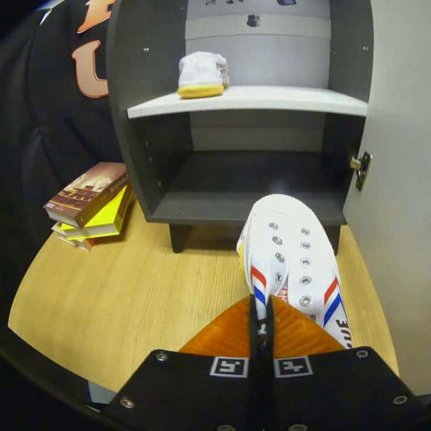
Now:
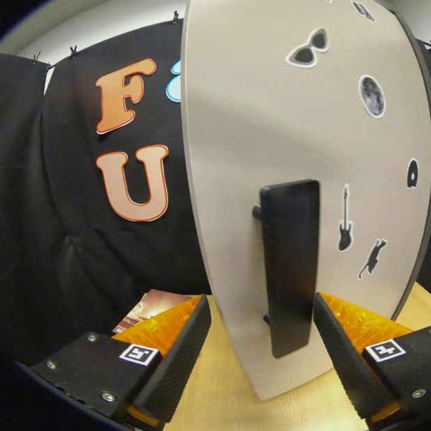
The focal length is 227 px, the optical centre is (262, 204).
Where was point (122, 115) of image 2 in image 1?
[101, 15]
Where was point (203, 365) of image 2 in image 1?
[124, 241]
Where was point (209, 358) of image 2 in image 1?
[134, 233]
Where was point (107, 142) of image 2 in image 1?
[84, 38]
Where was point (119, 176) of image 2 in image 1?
[89, 60]
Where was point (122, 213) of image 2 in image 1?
[86, 92]
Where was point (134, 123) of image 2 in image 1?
[110, 14]
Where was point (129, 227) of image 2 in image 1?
[93, 108]
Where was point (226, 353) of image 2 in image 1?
[153, 228]
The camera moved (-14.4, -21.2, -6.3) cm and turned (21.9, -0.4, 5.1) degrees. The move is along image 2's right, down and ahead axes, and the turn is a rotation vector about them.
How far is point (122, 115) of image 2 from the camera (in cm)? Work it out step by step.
In image 1: (101, 15)
Lens distortion: too large to triangulate
Depth by eye ≈ 62.2 cm
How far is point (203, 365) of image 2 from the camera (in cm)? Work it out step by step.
In image 1: (124, 241)
Lens distortion: too large to triangulate
Depth by eye ≈ 45.3 cm
